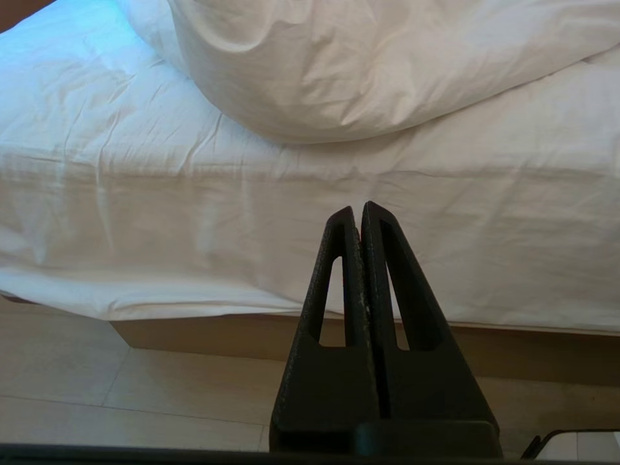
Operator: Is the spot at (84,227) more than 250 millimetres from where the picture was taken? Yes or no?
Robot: Yes.
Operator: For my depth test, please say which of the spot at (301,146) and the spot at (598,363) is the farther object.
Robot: The spot at (598,363).
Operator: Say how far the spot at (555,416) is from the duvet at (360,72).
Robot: Approx. 705 millimetres.
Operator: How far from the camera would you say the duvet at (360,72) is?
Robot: Approx. 367 millimetres.
